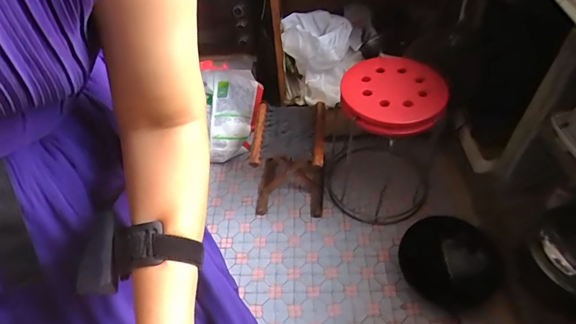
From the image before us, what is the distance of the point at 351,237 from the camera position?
1320mm

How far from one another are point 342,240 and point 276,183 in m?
0.298

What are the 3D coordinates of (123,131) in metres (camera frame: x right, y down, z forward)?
(-0.147, -0.027, 0.345)

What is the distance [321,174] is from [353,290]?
42.5 centimetres

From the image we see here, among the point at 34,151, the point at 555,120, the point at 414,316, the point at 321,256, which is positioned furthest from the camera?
the point at 321,256

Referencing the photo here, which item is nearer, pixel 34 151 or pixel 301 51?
pixel 34 151

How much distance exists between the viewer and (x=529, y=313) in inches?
40.44

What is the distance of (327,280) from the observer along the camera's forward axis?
1226mm

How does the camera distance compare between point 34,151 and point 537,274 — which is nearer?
point 34,151

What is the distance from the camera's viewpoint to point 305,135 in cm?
126.3

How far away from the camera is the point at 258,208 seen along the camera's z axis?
141.4cm

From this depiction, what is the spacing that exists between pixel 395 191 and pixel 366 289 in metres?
0.351

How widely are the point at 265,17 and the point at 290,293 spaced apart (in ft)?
3.001

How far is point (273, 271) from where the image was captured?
4.182 ft

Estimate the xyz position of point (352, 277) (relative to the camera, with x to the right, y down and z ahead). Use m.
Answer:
(0.204, 0.367, 1.220)

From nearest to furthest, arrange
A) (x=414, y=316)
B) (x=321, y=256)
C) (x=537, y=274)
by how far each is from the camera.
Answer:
(x=537, y=274), (x=414, y=316), (x=321, y=256)

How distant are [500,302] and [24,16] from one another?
4.046ft

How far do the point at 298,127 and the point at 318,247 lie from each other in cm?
41.0

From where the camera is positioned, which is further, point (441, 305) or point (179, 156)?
point (441, 305)

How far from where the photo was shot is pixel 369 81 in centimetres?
109.3

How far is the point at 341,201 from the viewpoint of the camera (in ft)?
4.473

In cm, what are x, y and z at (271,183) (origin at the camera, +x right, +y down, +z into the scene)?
(-5.7, 7.5, 137.1)

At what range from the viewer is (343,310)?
45.96 inches
